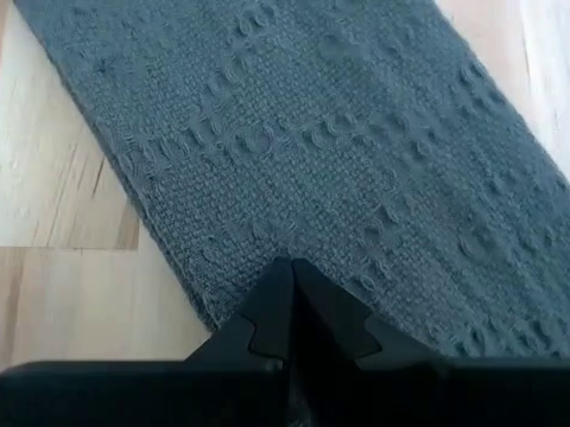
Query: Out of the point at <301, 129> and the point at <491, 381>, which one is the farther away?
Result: The point at <301, 129>
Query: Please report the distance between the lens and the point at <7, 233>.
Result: About 9.5 cm
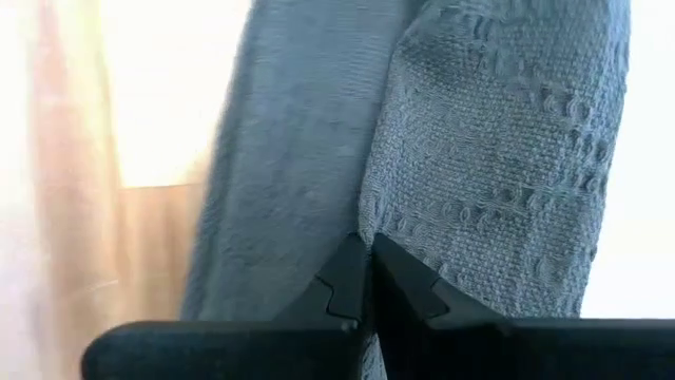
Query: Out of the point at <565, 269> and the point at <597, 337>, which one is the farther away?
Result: The point at <565, 269>
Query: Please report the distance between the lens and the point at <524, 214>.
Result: About 11.4 cm
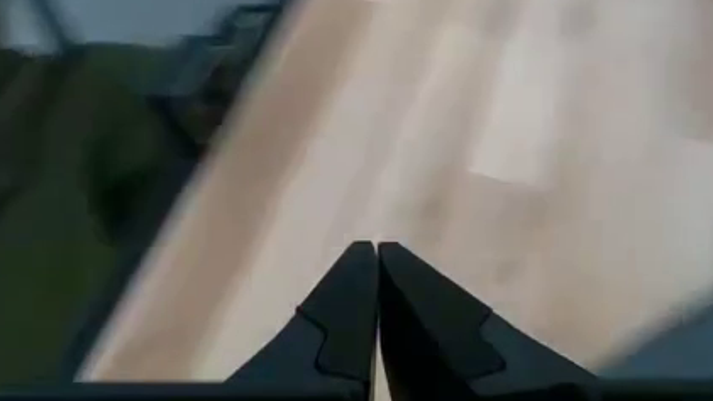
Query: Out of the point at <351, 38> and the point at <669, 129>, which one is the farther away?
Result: The point at <351, 38>
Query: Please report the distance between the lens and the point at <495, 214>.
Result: About 28.6 cm
